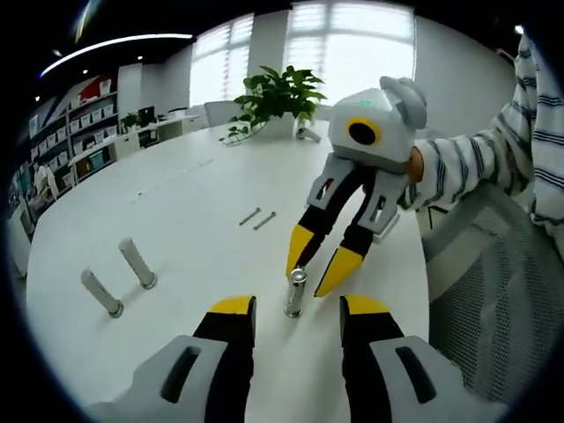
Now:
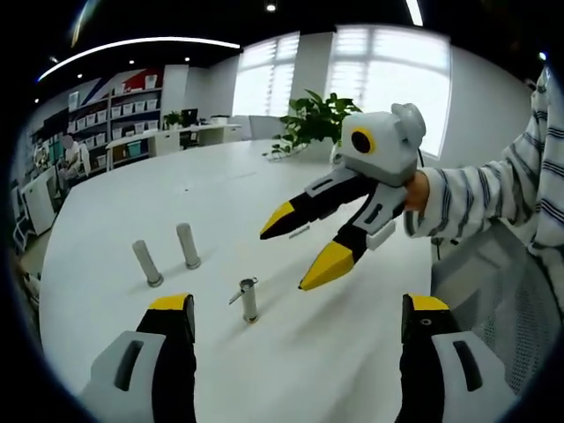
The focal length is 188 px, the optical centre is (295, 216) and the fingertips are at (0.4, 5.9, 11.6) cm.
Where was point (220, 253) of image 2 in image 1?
[177, 263]
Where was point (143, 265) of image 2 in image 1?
[97, 296]
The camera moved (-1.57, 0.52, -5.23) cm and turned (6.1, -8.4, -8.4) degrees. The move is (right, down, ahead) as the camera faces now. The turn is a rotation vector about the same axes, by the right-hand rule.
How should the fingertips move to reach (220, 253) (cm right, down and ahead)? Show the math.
Match in image 1: (177, 263)
Lens distortion: too large to triangulate
Estimated depth ≈ 26.9 cm
Right of the camera ≈ -11.5 cm
Down from the camera ≈ 5.7 cm
Offset = (right, down, depth) - fingertips = (-11.5, 5.7, 26.9) - (0.4, 5.9, 11.6) = (-11.9, -0.2, 15.3) cm
Would closing now pinch that exact spot? no
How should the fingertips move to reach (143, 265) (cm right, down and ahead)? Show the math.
Match in image 1: (97, 296)
Lens distortion: too large to triangulate
Estimated depth ≈ 17.0 cm
Right of the camera ≈ -18.9 cm
Down from the camera ≈ 6.1 cm
Offset = (right, down, depth) - fingertips = (-18.9, 6.1, 17.0) - (0.4, 5.9, 11.6) = (-19.3, 0.2, 5.4) cm
Would closing now pinch that exact spot? no
